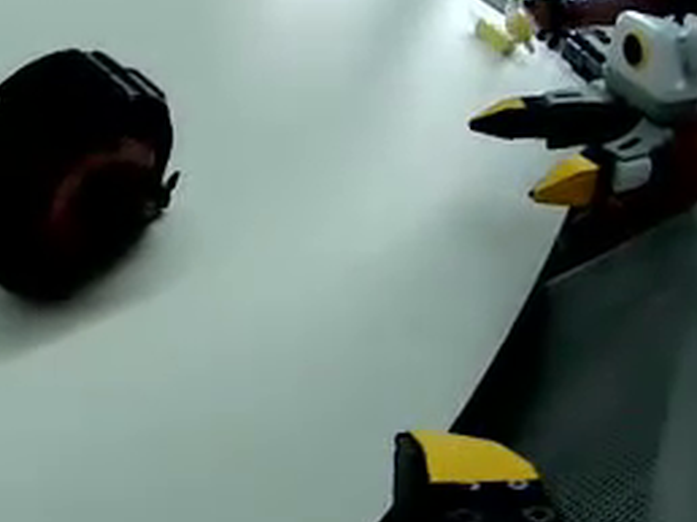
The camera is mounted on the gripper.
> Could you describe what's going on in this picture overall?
A pale, smooth surface fills most of the view, with a dark, rounded object resting on it at the left. Robotic gripper fingers with yellow tips reach in from the right, and another yellow-and-black part shows at the bottom. Beyond the surface's edge at the lower right is a dark gray area with a mesh-like texture.
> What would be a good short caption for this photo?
Robot grippers beside a dark object on a pale surface
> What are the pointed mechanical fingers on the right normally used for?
Grasping and picking things up
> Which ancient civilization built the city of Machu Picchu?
The Inca built Machu Picchu in the 15th century.
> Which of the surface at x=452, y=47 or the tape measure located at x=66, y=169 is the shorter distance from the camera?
The tape measure located at x=66, y=169
